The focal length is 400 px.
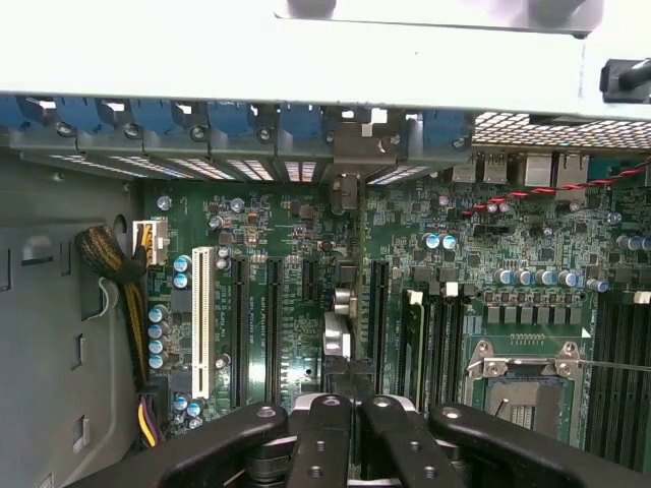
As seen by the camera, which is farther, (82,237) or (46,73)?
(82,237)

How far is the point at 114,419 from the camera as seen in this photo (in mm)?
213

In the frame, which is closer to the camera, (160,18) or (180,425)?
(160,18)

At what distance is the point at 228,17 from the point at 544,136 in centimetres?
15.7

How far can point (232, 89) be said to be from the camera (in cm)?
8.4

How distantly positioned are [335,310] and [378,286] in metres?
0.06

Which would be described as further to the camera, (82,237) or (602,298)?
(602,298)

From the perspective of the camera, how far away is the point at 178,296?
0.23 meters

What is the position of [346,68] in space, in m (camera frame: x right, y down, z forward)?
(0.005, -0.038, 0.085)

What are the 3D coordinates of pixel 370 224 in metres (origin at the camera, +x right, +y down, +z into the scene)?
(0.028, -0.015, 0.241)

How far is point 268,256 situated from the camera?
0.24m

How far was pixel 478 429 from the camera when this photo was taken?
0.09 meters

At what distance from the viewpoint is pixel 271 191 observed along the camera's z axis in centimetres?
23.6

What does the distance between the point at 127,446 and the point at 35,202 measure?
0.502 ft

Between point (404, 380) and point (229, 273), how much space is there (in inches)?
4.93

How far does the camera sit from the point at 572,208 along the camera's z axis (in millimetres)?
234

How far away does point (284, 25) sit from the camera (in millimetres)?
83

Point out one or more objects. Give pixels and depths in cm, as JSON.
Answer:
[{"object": "blue slot clips", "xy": [233, 120], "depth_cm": 11.5}, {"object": "gpu", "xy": [338, 326], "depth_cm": 18.6}, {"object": "processor socket", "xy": [524, 382], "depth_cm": 25.1}]
